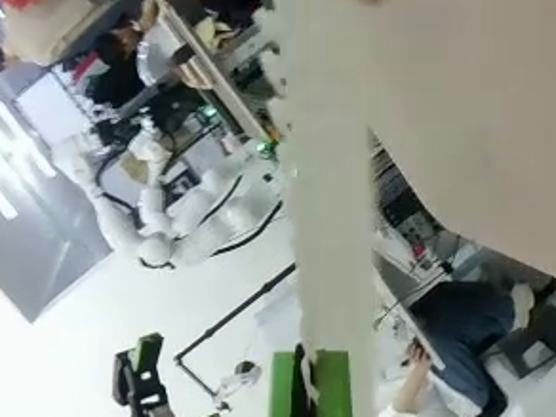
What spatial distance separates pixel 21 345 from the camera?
4.42 m

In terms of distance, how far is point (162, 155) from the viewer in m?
3.65

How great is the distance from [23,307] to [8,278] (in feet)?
0.72

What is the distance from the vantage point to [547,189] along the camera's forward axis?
549 millimetres

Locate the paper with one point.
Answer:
(315, 166)

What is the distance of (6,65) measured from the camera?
4.25m

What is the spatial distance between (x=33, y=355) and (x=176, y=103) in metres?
1.99

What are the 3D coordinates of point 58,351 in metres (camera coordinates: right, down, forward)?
(-1.445, 0.929, 4.326)

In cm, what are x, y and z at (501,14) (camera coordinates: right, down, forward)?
(14.5, -12.7, 42.4)

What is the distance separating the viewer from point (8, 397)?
426.8cm

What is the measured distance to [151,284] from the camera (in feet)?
14.39

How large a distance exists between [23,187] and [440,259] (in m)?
3.55

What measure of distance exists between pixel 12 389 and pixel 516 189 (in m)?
4.34

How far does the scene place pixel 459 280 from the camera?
302.8 cm

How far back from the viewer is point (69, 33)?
3773 millimetres
